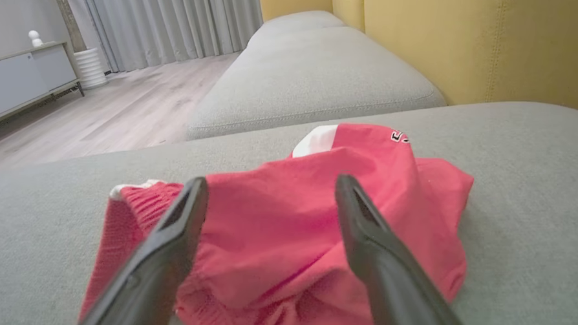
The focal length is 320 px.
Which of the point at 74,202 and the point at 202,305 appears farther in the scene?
the point at 74,202

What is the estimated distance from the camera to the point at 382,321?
0.232 ft

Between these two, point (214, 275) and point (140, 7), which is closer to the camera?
point (214, 275)

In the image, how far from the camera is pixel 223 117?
0.662m

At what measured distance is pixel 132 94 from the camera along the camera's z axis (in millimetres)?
2563

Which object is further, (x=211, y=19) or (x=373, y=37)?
(x=211, y=19)

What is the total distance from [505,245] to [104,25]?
14.244 feet

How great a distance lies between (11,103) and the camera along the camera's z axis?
2.038 m

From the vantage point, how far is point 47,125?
83.69 inches

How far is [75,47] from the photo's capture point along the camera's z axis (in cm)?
295.4

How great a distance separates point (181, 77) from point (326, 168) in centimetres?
290.8

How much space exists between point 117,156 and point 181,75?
266.8 cm

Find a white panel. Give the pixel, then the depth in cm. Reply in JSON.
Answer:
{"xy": [315, 141], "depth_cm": 28.1}

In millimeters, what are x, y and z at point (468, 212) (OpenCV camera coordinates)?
(139, 39, 255)

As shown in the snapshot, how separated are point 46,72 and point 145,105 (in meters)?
1.004

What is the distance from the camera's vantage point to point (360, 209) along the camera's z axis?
0.302 feet

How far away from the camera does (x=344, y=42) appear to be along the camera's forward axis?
1055 mm

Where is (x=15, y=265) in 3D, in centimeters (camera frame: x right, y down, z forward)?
(-24.3, 9.2, 26.1)
